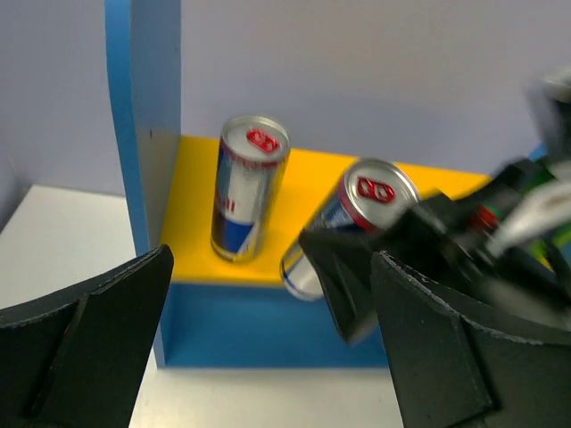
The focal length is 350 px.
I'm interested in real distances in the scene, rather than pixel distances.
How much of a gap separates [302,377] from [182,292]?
0.781ft

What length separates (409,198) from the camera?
0.214 meters

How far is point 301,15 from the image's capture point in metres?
0.453

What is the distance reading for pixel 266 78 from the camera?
516 mm

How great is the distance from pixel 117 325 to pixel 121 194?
2.152 ft

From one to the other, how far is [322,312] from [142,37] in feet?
1.729

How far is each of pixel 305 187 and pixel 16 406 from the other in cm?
37.0

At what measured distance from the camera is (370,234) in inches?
6.63

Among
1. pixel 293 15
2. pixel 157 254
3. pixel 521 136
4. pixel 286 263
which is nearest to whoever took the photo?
pixel 157 254

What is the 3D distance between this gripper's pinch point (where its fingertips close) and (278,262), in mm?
201

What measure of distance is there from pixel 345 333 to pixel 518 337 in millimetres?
142

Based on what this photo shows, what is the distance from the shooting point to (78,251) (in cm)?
59.7

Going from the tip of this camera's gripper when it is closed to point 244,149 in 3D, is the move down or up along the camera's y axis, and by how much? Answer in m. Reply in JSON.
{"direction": "up", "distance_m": 0.064}

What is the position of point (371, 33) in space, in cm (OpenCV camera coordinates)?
(11.9, -24.9, 47.2)

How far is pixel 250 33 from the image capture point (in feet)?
1.534

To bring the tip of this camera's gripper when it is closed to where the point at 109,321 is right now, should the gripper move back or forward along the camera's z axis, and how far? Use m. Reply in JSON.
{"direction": "back", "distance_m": 0.051}

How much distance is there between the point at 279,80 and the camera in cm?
52.0

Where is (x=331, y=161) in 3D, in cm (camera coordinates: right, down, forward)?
(6.3, -7.2, 46.4)

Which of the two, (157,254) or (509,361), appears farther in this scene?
(157,254)

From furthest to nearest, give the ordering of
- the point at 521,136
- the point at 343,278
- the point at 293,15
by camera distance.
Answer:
the point at 521,136, the point at 293,15, the point at 343,278

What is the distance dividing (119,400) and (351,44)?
0.500 meters

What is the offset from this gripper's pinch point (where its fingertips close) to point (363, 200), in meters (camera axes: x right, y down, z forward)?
(0.052, -0.027, 0.055)

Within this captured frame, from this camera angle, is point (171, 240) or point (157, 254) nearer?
point (157, 254)

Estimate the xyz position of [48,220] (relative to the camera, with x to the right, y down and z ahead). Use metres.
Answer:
(-0.424, 0.008, 0.622)

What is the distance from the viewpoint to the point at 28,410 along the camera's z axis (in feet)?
0.234

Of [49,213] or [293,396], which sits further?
[49,213]

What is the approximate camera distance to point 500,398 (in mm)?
62
